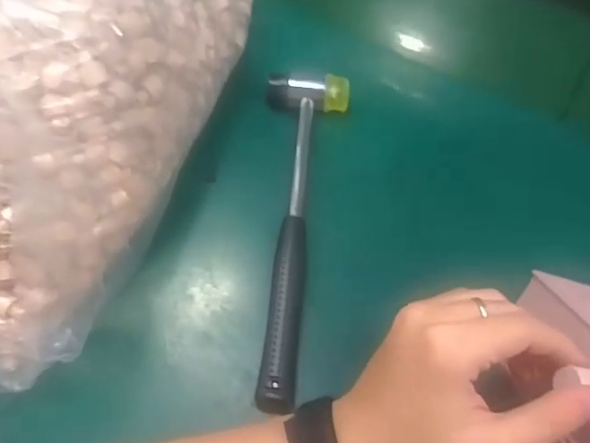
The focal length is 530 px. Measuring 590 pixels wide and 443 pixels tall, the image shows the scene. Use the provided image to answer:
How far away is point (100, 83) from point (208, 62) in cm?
10.6

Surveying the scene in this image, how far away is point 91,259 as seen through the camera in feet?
1.137

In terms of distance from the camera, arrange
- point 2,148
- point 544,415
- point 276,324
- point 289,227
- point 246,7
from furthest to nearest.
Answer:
point 246,7 > point 289,227 > point 276,324 > point 2,148 > point 544,415

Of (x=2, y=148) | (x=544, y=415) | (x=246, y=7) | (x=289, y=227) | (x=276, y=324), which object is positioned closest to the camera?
(x=544, y=415)

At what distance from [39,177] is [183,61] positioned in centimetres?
12.7

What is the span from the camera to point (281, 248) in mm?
378

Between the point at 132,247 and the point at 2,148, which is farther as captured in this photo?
the point at 132,247

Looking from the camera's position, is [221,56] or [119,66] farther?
[221,56]

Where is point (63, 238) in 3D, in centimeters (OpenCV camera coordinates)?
(-14.6, 1.1, 33.1)

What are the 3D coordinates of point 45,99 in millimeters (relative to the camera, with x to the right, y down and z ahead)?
(-148, -73, 312)

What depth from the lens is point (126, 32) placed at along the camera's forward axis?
12.75 inches

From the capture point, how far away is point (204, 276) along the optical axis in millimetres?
396

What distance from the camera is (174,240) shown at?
39.8cm

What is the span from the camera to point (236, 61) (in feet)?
1.478

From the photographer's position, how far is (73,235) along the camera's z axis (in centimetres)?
33.5

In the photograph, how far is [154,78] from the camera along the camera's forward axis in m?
0.343

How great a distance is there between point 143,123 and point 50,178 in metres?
0.067

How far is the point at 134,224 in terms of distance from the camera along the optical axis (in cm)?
36.6

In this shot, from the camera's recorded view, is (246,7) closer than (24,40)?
No

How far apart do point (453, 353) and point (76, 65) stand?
263 mm

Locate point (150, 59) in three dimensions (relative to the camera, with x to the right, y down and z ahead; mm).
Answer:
(-93, -104, 339)

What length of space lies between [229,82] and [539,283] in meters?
0.287

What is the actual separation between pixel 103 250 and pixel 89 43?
132 mm
